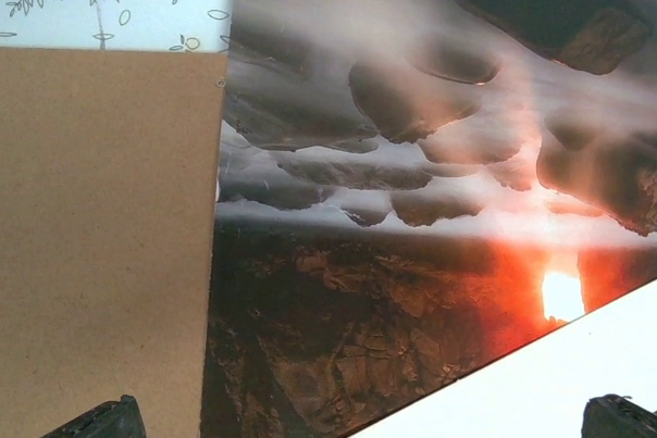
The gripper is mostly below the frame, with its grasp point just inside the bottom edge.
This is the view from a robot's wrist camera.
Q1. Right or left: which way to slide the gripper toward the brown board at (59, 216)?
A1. left

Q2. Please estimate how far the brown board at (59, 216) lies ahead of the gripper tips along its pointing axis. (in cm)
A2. about 9.0 cm

